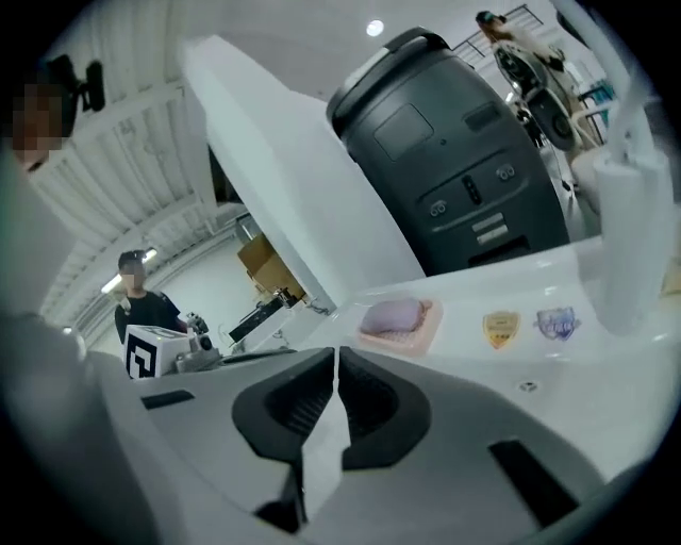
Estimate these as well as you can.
the soap dish at (x=415, y=342) camera distance = 0.172 m.
depth separation the spot at (x=350, y=150) to the spot at (x=199, y=263) = 2.049 m.
depth at the spot at (x=470, y=264) = 0.452 m.
depth at the spot at (x=415, y=193) = 0.453 m.
farther object (the spot at (x=291, y=157) | the spot at (x=372, y=218)) = The spot at (x=372, y=218).
the spot at (x=322, y=128) observed depth = 0.430 m.
